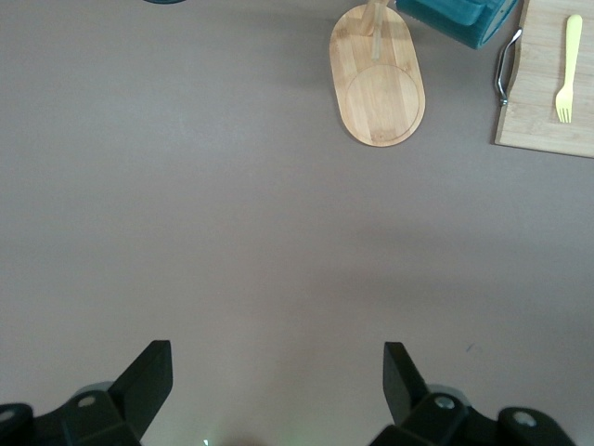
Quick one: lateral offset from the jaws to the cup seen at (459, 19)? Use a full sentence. The lateral shift required before the jaws line up with the cup seen at (459, 19) is 157 mm right.
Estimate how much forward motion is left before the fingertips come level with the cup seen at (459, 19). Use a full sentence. The axial distance from the jaws to the cup seen at (459, 19) is 184 mm.
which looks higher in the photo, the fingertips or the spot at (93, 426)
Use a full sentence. The fingertips are higher in the photo.
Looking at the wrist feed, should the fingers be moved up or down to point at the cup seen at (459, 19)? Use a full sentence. In the camera picture, the jaws need to travel toward the cup seen at (459, 19) by going up.
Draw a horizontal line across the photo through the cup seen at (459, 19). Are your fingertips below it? Yes.
